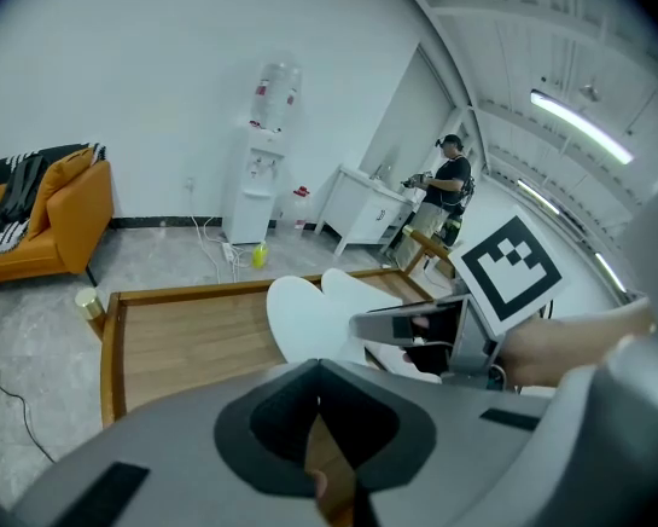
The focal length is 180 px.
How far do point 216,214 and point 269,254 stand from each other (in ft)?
1.937

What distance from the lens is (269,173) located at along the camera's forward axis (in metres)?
1.150

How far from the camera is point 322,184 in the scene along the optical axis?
70.12 inches

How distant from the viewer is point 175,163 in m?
0.929

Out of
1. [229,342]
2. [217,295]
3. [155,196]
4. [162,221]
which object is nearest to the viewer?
[229,342]

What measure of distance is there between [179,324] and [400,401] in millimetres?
219

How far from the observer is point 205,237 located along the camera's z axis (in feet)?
4.133

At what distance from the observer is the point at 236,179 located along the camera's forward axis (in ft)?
3.593

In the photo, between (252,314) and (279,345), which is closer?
(279,345)

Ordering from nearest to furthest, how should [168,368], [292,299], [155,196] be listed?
[168,368] → [292,299] → [155,196]

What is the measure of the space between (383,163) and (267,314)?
91.31 inches

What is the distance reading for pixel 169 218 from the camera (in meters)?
1.119

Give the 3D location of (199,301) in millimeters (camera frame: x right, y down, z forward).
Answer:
(-163, 48, 194)

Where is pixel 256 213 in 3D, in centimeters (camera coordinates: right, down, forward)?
(-54.1, -38.4, 128.1)

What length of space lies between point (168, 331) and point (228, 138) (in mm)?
1435

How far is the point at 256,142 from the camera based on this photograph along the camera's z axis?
3.113ft

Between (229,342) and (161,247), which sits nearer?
(229,342)

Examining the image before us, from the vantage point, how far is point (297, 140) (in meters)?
1.331

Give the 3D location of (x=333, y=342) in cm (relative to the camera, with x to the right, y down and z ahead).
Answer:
(0.7, 10.4, 22.6)

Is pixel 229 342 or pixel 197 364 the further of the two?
pixel 229 342

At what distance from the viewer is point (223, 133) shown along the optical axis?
39.62 inches

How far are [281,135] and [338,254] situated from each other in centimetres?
122.9

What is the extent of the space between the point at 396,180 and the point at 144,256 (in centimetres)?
304.1
